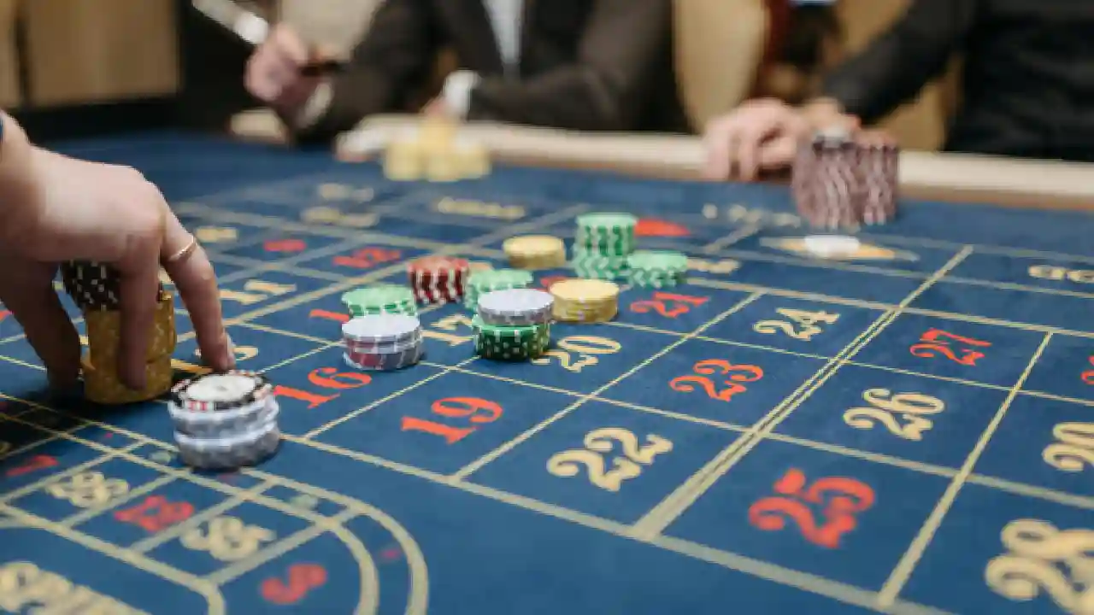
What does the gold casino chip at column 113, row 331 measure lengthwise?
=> 4.0 cm
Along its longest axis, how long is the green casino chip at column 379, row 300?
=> 3.8 cm
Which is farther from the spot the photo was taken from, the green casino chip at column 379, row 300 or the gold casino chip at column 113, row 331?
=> The green casino chip
